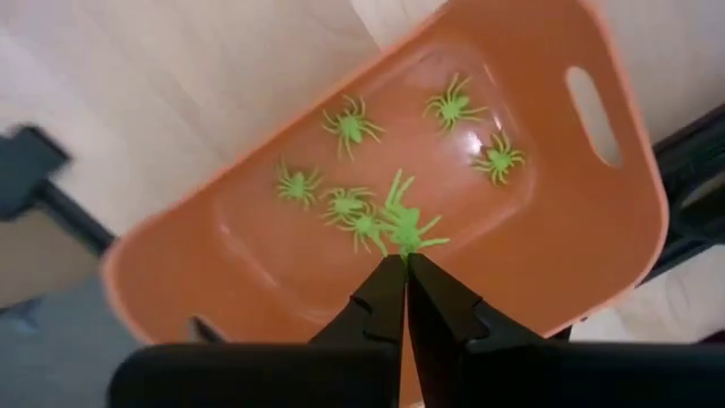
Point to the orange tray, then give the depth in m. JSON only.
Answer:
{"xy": [589, 180], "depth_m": 0.183}

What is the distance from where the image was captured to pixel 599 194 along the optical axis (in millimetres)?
180

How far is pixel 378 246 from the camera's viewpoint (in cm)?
23.5

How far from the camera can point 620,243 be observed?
171mm

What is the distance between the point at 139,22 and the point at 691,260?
38.1 cm

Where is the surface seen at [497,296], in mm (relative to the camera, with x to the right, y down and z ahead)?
(73, 51, 205)

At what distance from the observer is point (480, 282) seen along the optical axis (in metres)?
0.218

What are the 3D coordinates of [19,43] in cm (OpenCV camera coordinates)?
(-16.7, -7.7, 17.6)

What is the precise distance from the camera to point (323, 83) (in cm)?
19.6

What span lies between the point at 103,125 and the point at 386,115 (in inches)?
5.96

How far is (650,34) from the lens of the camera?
199mm

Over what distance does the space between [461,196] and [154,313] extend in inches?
6.77

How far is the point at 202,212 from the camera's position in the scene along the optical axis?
207mm

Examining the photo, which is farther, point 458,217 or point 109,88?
point 458,217

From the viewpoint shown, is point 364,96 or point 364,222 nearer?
point 364,96

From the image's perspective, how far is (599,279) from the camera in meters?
0.171

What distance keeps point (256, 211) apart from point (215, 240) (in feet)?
0.096

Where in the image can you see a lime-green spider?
(404,222)
